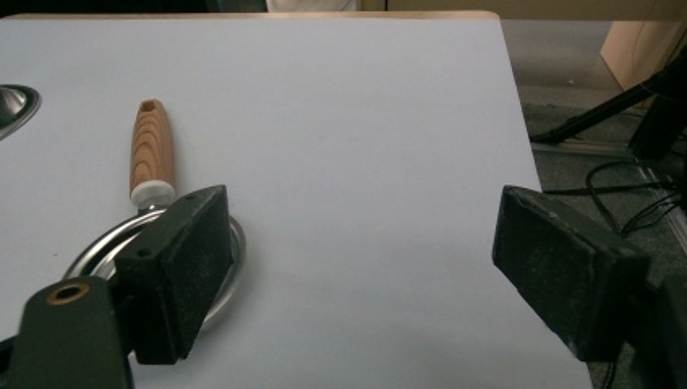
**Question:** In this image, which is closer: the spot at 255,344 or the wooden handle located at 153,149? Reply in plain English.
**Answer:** The nearer one is the spot at 255,344.

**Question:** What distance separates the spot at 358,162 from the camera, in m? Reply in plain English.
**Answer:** Approximately 0.204 metres.

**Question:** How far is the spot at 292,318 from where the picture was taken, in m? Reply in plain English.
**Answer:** It's about 0.137 metres away.

